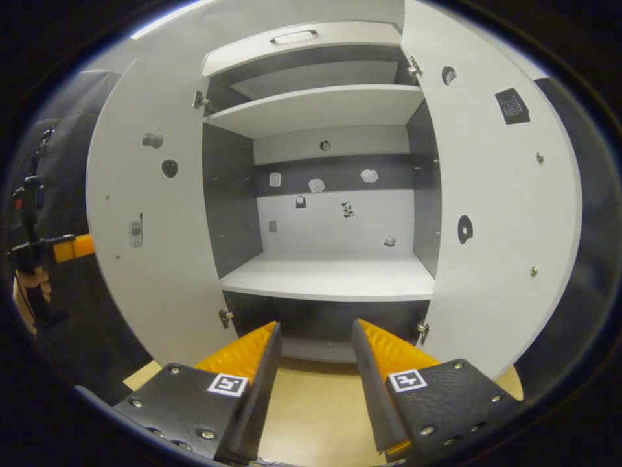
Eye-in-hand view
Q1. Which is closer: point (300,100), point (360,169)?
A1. point (300,100)

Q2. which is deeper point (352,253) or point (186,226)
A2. point (352,253)

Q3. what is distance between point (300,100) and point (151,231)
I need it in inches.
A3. 15.5

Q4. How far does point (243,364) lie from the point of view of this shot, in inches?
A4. 3.3

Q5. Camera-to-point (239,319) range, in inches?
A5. 18.6

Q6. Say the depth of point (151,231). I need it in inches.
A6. 10.4

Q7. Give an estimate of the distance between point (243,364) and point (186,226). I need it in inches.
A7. 13.4

